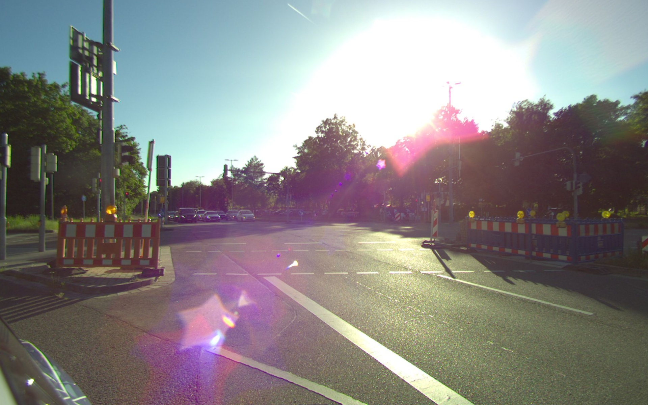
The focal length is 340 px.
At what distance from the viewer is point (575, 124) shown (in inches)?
1811

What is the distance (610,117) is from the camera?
44910 millimetres

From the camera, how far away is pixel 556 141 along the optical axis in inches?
1817

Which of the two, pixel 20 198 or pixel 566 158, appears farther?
pixel 566 158

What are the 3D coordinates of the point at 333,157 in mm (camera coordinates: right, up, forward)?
(2395, 7116, 56428)

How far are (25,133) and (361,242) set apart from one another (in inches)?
1629

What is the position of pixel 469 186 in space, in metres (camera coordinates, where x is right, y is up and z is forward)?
(20.89, 2.04, 46.67)

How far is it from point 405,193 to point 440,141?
928 centimetres

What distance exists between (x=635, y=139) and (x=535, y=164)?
17231mm

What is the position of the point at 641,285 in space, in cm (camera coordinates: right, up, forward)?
(688, -174, 719)

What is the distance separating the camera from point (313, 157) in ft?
188

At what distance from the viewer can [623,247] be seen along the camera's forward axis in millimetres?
8533

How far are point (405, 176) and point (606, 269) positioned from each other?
1775 inches

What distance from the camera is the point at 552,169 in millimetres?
44247

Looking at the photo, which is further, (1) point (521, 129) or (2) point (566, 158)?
(1) point (521, 129)

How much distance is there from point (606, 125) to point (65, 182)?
225ft

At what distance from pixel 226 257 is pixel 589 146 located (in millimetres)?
53997

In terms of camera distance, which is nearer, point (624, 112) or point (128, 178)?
point (128, 178)

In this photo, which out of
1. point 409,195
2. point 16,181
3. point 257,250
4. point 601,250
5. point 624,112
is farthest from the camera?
point 624,112

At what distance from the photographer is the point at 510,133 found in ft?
179

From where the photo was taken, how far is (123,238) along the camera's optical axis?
276 inches

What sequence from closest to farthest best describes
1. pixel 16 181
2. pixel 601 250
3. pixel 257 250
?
pixel 601 250 → pixel 257 250 → pixel 16 181

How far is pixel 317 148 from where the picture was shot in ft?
195
